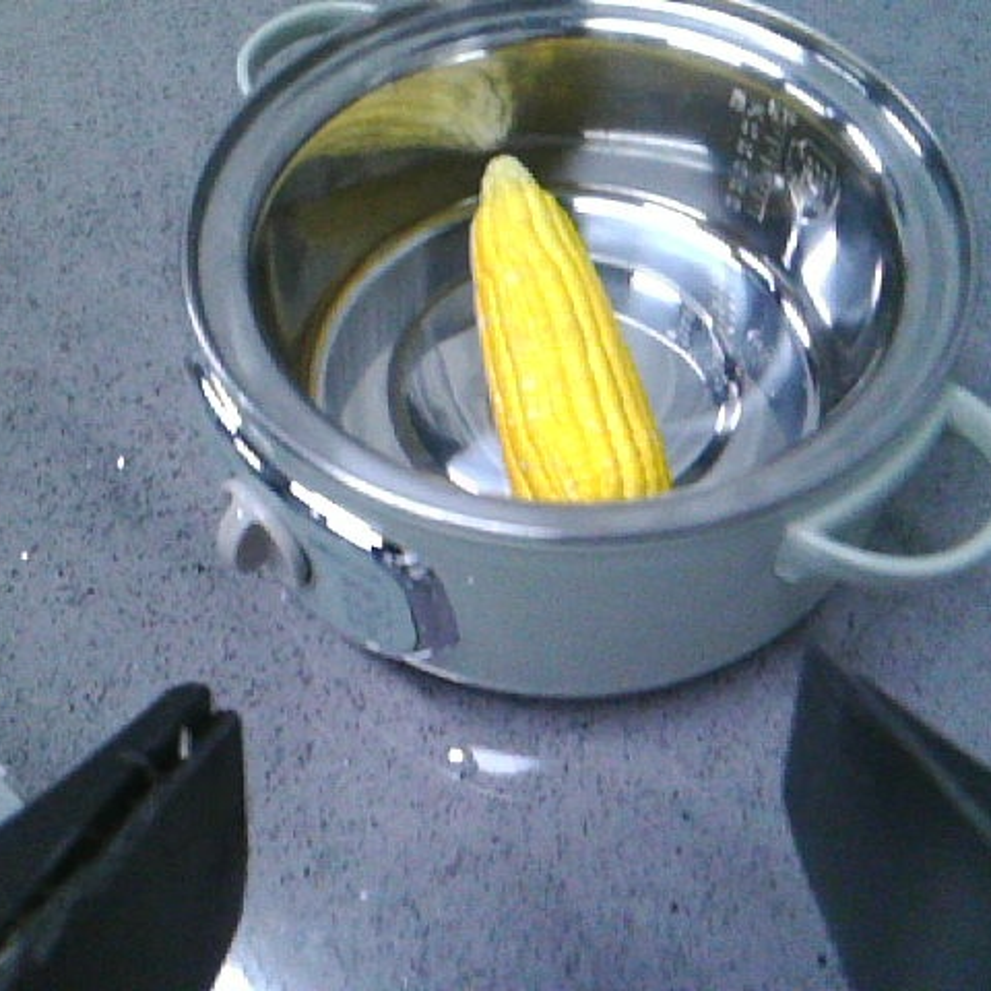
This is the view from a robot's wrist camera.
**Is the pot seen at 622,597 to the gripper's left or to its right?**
My answer: right.

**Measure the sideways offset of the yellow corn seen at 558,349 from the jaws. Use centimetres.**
Something like 1.8 cm right.

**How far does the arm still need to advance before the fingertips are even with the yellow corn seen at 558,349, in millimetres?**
That'd be 225 mm.

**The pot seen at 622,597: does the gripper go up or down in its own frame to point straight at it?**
It's down in the gripper's frame.

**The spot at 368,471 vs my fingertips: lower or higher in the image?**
The spot at 368,471 is higher in the image.

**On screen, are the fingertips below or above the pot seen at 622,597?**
In the picture, the fingertips are below the pot seen at 622,597.

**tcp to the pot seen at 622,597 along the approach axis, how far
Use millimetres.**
Estimated 144 mm.

